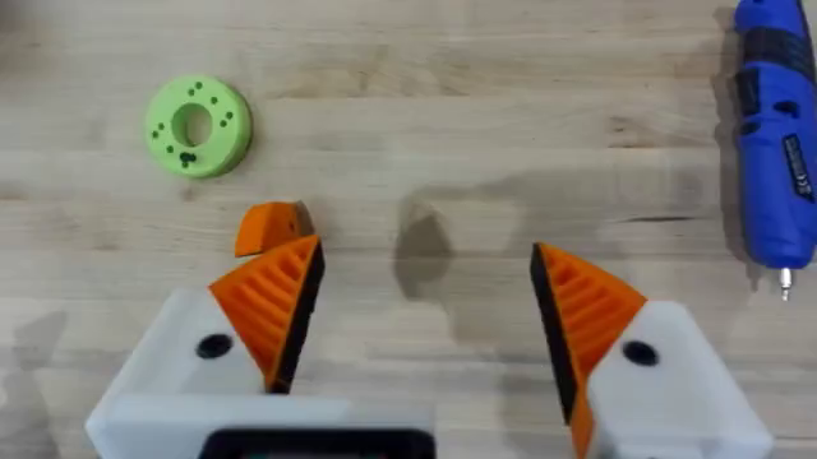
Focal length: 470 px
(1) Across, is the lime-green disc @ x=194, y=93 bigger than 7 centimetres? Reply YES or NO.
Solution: YES
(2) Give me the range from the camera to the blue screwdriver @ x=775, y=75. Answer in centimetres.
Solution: I'd say 33.7 centimetres.
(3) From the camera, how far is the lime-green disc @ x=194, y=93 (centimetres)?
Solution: 40.3 centimetres.
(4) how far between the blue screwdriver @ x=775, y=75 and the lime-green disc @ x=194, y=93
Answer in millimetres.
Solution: Roughly 455 millimetres.
